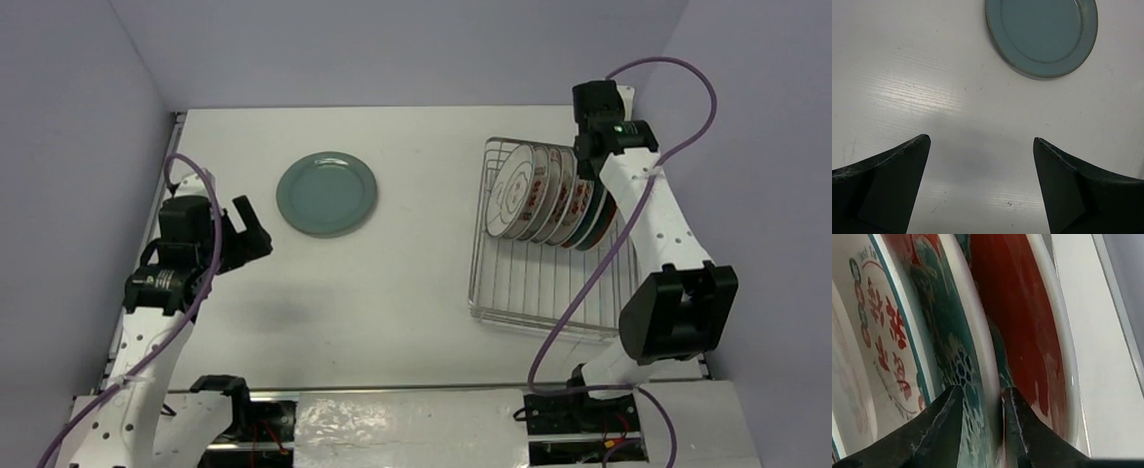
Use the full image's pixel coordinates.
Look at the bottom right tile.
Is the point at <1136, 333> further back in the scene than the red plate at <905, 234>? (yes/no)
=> yes
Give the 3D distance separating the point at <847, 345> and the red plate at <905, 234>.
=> The distance is about 56 millimetres.
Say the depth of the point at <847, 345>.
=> About 170 millimetres from the camera.
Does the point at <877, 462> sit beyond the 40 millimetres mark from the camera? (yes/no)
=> yes
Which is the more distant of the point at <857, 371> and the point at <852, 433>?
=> The point at <857, 371> is the more distant one.
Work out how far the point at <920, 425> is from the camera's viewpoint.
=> About 104 millimetres.
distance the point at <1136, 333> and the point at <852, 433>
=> That's roughly 371 millimetres.
